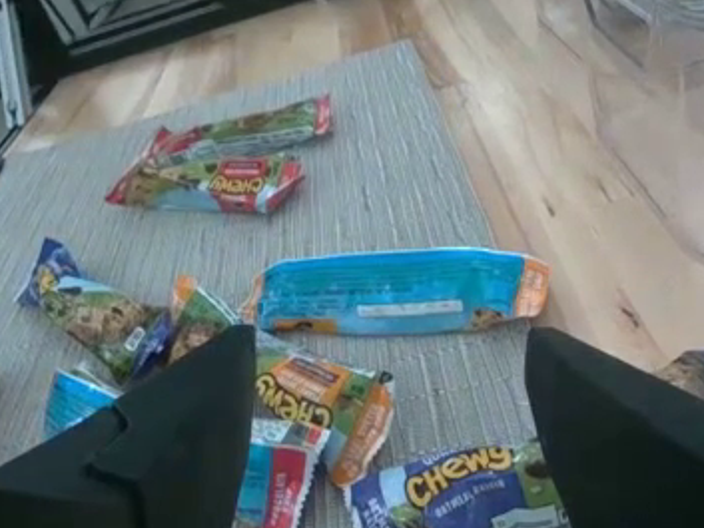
* **pixel (363, 439) camera depth (inches):** 8.7
* **pixel (555, 345) or pixel (489, 98) in front:** pixel (555, 345)
* **pixel (346, 188) distance from lens (inches):** 14.9
* **pixel (489, 98) / pixel (363, 439) distance (inches):** 10.6
* **more remote of pixel (58, 463) and pixel (447, 60):** pixel (447, 60)
* **camera range to pixel (78, 204) (inches):** 17.9
